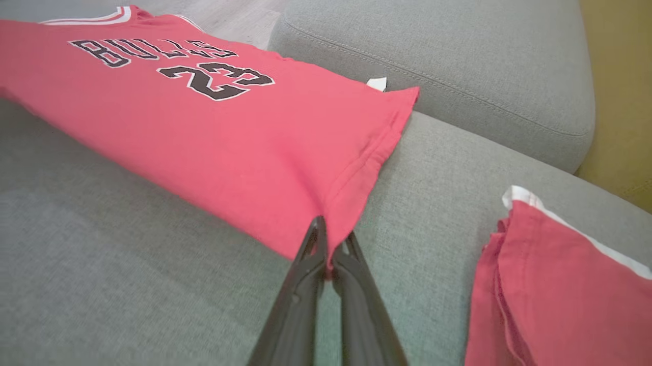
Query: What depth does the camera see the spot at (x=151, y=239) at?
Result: 17 cm
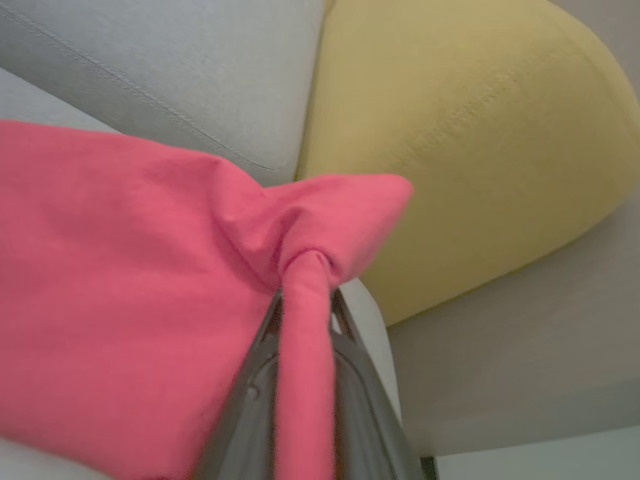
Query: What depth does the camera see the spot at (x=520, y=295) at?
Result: 51 cm
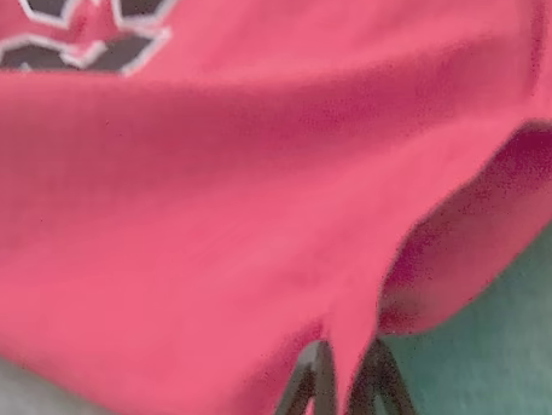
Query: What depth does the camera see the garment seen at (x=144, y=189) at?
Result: 16 cm
